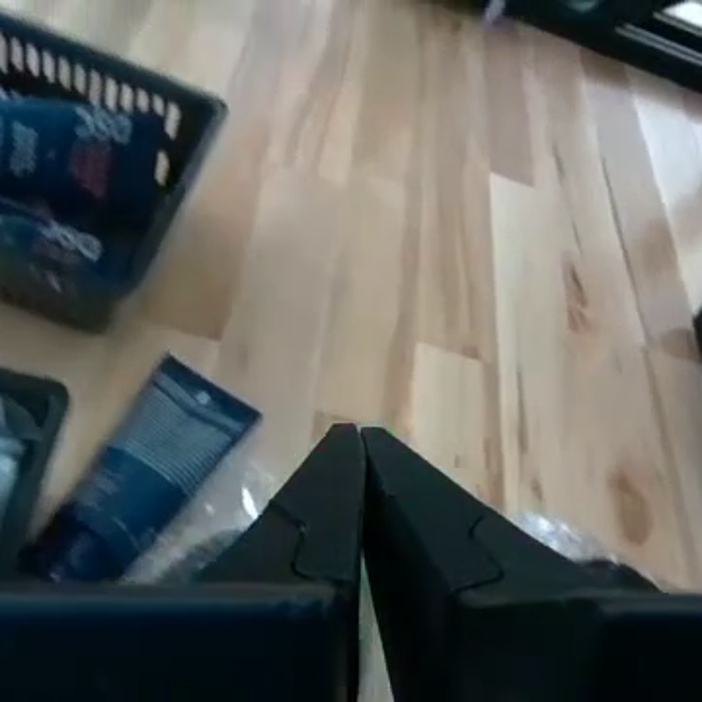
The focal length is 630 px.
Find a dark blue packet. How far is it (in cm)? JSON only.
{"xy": [188, 422], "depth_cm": 23.5}
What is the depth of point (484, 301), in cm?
32.6
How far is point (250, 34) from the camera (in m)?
0.390
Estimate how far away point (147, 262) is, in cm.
21.2
